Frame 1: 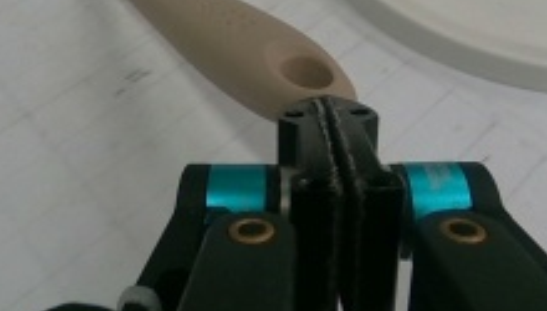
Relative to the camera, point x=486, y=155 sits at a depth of 184 mm.
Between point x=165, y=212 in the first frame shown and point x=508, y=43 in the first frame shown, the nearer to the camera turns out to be point x=165, y=212 in the first frame shown.
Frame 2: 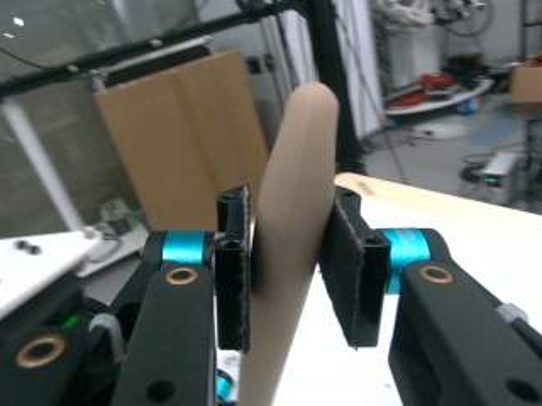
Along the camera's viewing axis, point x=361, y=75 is 2279 mm out.
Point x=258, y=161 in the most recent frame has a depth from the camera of 2029 mm.
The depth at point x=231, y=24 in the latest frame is 1167 mm.
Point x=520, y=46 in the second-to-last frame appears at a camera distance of 197 mm.
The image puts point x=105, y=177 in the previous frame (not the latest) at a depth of 177 mm.
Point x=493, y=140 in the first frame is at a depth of 187 mm.
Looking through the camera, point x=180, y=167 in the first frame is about 180 mm away.
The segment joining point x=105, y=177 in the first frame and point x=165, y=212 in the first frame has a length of 25 mm.
